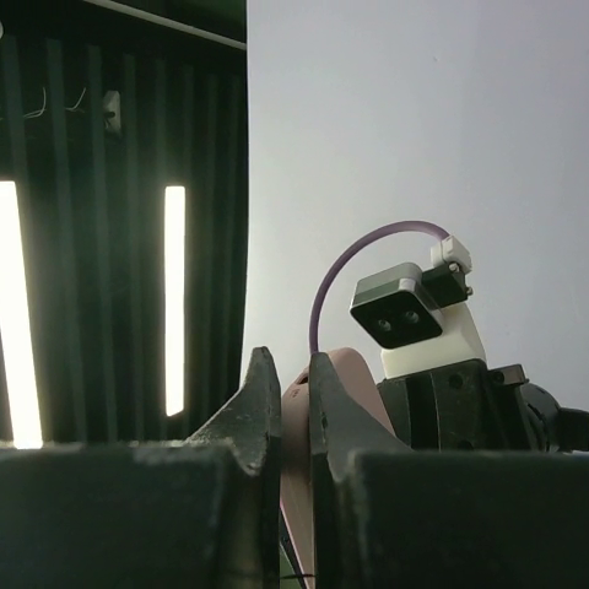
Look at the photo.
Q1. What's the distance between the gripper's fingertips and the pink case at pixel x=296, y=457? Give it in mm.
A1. 43 millimetres

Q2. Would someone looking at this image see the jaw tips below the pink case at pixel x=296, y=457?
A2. no

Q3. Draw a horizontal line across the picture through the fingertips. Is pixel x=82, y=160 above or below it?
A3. above

